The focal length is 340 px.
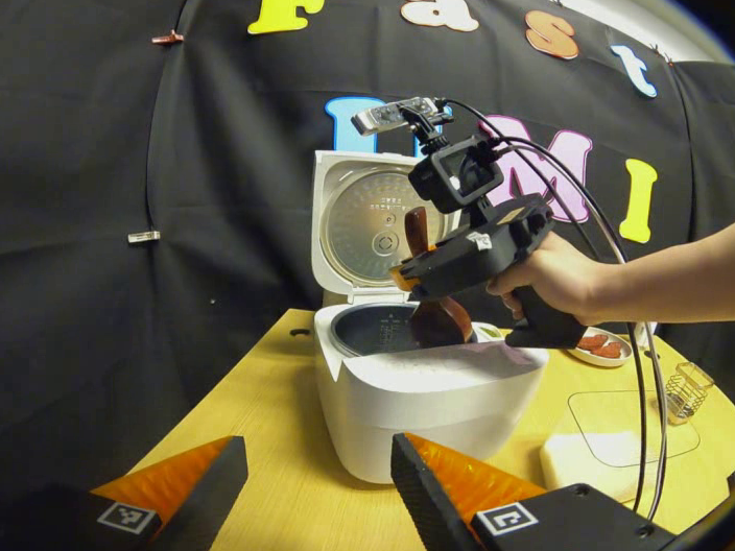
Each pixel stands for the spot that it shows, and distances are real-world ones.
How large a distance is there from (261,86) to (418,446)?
3.223 feet

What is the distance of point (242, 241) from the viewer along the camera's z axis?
885 millimetres

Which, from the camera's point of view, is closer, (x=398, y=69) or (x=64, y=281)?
(x=64, y=281)

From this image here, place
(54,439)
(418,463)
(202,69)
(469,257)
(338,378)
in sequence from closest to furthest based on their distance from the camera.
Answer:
1. (418,463)
2. (469,257)
3. (338,378)
4. (54,439)
5. (202,69)

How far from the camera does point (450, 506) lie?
80mm

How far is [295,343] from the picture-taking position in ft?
2.250

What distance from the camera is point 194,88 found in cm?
73.5

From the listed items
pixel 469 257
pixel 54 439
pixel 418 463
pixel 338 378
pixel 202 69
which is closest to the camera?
pixel 418 463

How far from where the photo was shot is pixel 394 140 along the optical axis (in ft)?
2.642

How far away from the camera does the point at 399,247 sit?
20.63 inches

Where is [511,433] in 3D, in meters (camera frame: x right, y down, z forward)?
(0.181, 0.209, 0.334)

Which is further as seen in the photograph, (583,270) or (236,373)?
(236,373)

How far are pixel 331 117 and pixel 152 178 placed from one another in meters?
0.524

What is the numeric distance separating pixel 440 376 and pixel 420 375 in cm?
1.8

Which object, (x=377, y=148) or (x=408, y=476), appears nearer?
(x=408, y=476)

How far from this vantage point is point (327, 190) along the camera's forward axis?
452 mm

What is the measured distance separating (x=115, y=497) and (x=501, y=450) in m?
0.458

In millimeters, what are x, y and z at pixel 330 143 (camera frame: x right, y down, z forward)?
(-86, -395, 813)

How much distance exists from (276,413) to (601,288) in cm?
44.2

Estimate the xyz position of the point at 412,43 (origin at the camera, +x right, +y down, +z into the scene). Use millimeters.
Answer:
(163, -738, 717)

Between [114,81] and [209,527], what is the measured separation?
0.974 m

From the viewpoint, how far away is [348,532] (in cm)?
23.8

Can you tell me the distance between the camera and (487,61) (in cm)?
71.6
